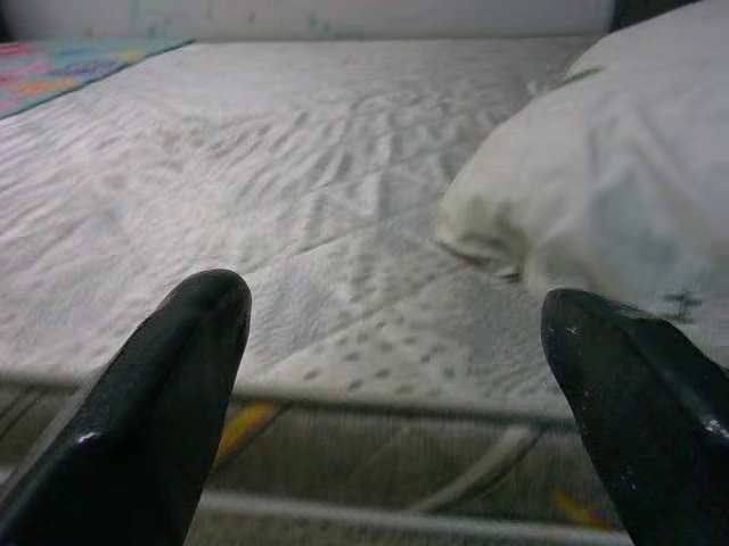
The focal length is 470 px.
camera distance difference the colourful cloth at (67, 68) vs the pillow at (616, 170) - 79.5 cm
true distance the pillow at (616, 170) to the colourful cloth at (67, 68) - 122.6 cm
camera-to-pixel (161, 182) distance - 52.2 cm
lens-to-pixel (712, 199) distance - 24.1 cm
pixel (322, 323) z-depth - 31.2 cm
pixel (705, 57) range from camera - 29.3 cm
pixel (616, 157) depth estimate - 27.3 cm
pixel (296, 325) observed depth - 31.0 cm
